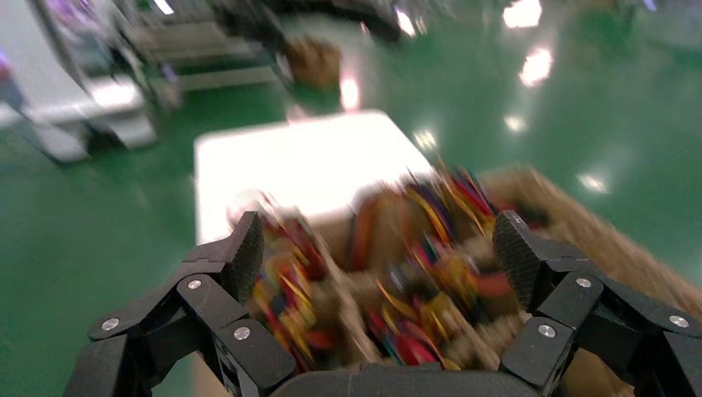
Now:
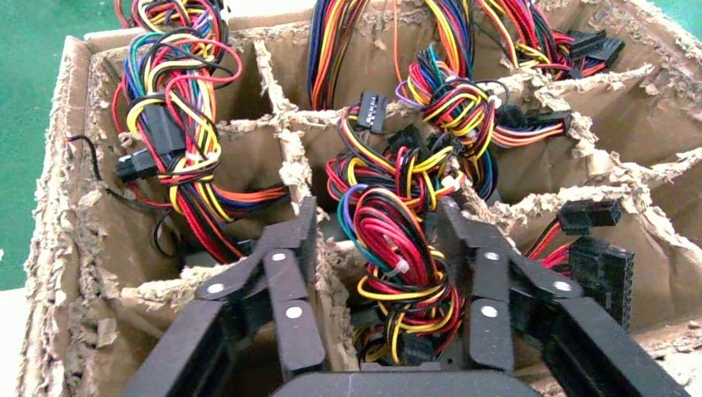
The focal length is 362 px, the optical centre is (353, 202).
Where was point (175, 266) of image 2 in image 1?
hidden
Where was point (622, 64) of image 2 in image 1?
[548, 226]
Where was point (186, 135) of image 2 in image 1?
[288, 299]
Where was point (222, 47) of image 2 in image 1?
[305, 245]
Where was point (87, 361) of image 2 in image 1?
out of view
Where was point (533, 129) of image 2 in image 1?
[495, 277]
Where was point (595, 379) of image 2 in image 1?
on the gripper
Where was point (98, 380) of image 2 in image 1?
out of view
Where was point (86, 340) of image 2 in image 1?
out of view
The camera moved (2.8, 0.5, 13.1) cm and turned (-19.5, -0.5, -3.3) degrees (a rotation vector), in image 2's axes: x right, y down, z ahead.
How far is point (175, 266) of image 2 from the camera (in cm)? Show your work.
Match in image 1: hidden, so can't triangulate
Estimated depth: about 25.7 cm
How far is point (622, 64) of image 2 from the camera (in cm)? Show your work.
Match in image 1: (548, 226)
Lens distortion: small
Without the rotation = (548, 226) rotated by (19.5, 0.5, 3.3) degrees = (560, 112)
Shift in x = 560 - 622 = -62 px
Pixels from centre = 560 - 353 = 207 px
Depth = (focal length * move right - pixels from centre * move ahead) / shift = (362 * 2.8 - 207 * 13.1) / (-62) = (1013.6 - 2711.7) / (-62) = -1698.1 / (-62) = 27.4 cm
